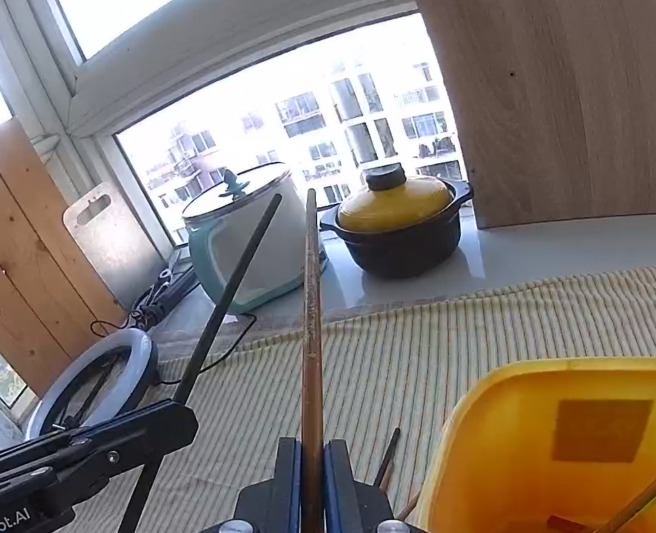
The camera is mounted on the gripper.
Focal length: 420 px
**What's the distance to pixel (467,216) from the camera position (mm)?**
It's 600 millimeters away.

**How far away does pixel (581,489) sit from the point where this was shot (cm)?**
The depth is 18.3 centimeters.

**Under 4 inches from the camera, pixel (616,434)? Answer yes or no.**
No

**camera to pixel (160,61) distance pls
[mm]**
The camera is 586 millimeters from pixel (160,61).

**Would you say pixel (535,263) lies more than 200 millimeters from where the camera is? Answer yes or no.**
Yes

